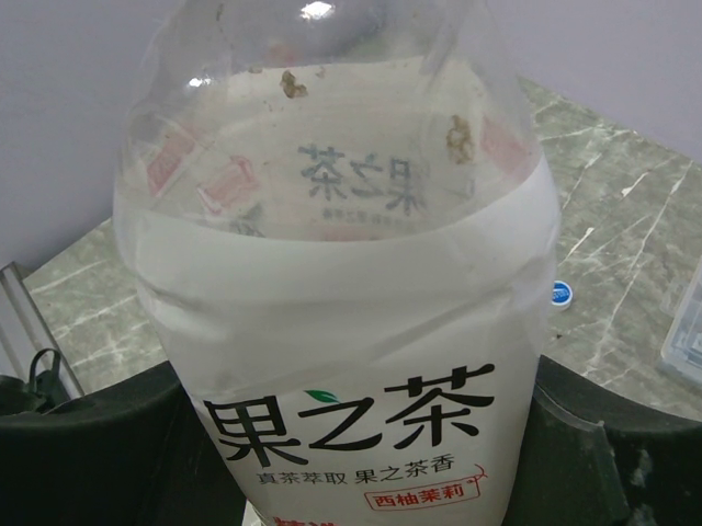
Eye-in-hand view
What's the depth of the surface at x=377, y=265 in this frame? -> 63 mm.
What's the depth of the surface at x=14, y=60 in this frame? -> 555 mm.
What's the depth of the surface at x=181, y=331 in this frame? -> 72 mm.
What's the depth of the surface at x=94, y=41 in this frame? -> 591 mm.
What's the depth of the surface at x=543, y=374 in this frame? -> 89 mm.
What's the depth of the surface at x=287, y=275 in this frame? -> 64 mm.
how far between the surface at x=377, y=265 and the surface at x=14, y=60 -> 658 mm.
Give the depth of the surface at x=556, y=408 relative to the camera. -> 72 mm.
